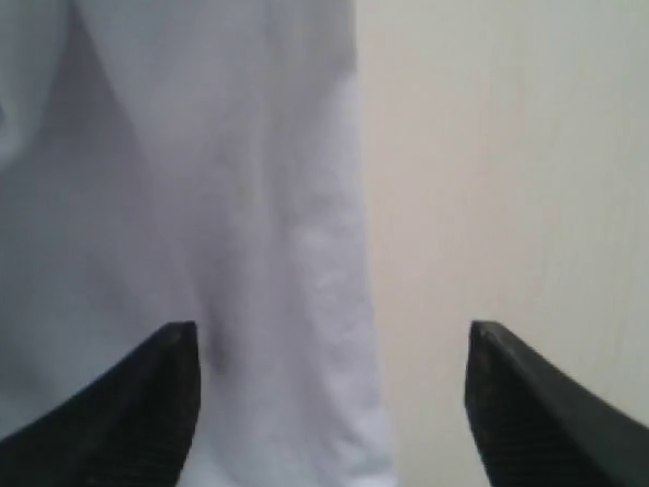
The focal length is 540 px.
- How far does the camera sit from the point at (x=240, y=320)?
- roughly 5.8 inches
- Quick one: depth of the point at (x=569, y=387)?
- roughly 3.5 inches
- I'm trying to tell which is farther from the camera, the point at (x=575, y=385) or the point at (x=464, y=168).
- the point at (x=464, y=168)
